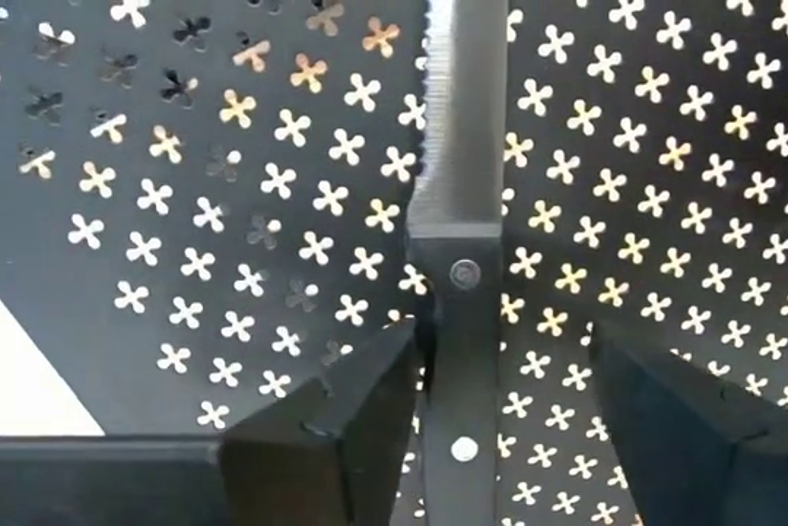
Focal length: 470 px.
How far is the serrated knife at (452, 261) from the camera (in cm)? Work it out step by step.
Actual size ~ 1.9 cm
Opposite edges: (412, 261), (500, 263)
Apparent size = sqrt((500 - 412)**2 + (263 - 261)**2) = 88 px
Depth = focal length * actual size / apparent size = 470 * 1.9 / 88 = 10.1 cm
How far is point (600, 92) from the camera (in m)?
0.097
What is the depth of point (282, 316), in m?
0.106
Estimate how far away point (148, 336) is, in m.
0.106
